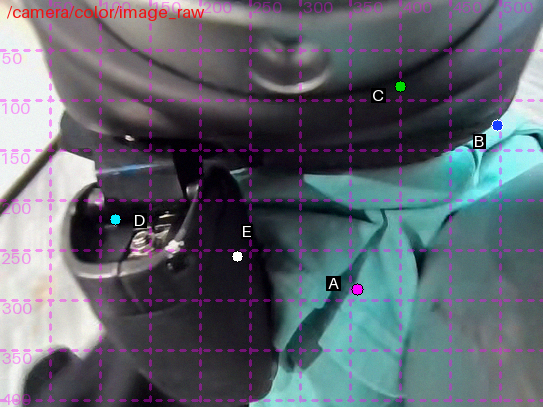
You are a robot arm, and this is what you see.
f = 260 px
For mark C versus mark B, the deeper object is mark B.
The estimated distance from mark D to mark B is 13.3 cm.
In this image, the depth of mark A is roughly 8.8 cm.
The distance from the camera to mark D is 6.4 cm.
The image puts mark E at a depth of 6.7 cm.
